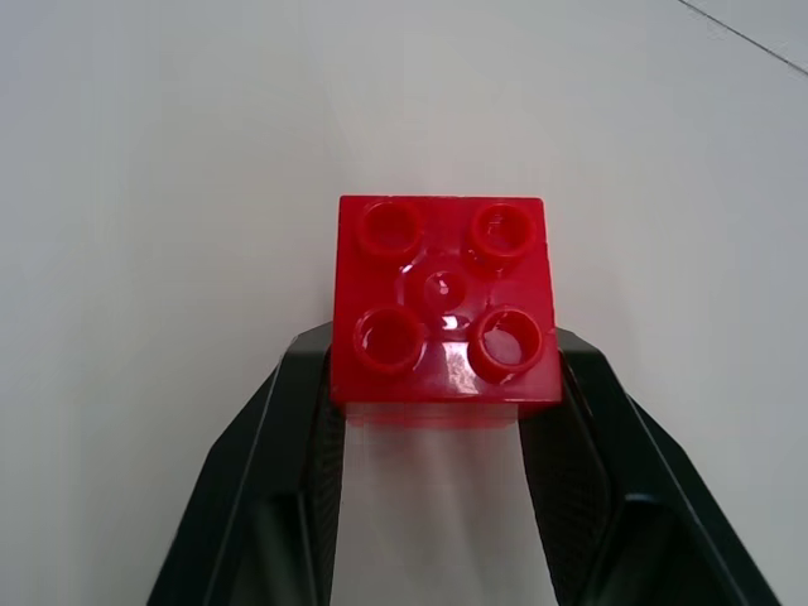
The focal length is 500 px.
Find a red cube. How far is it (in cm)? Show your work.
Position in the image: (442, 303)
Endpoints: (334, 299), (551, 301)
Size in the image = √((551 - 334)² + (301 - 299)²) = 217 px
True size ≈ 3.2 cm
Distance = focal length × true size / size in the image = 500 × 3.2 / 217 = 7.4 cm
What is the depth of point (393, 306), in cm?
6.8
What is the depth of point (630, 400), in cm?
6.6
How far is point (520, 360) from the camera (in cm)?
6.9
